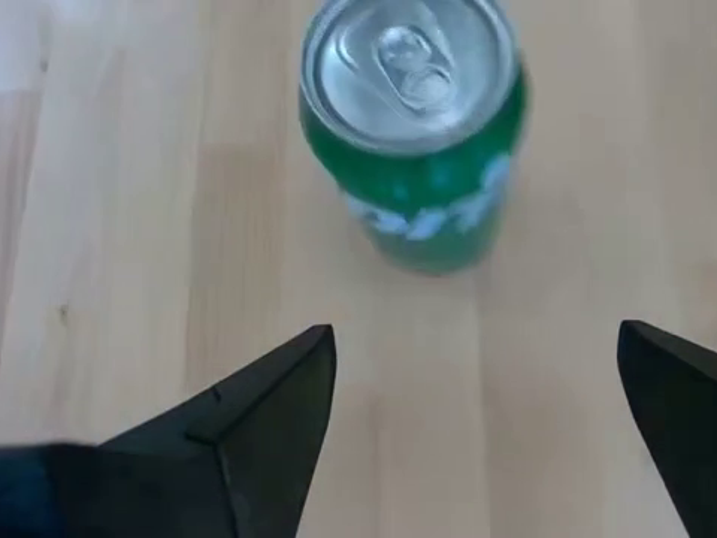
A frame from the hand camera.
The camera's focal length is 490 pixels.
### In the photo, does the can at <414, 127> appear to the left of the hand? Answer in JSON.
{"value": true}

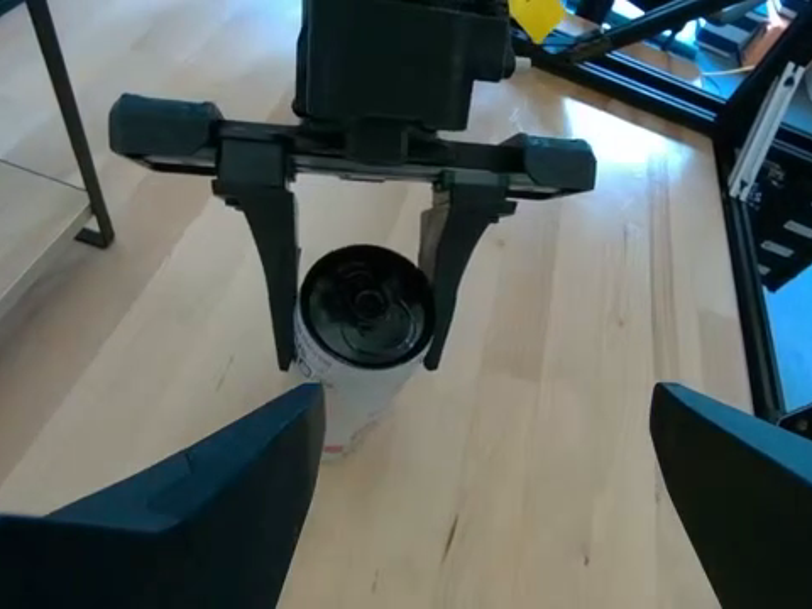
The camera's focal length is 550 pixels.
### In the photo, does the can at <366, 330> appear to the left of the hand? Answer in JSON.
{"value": true}

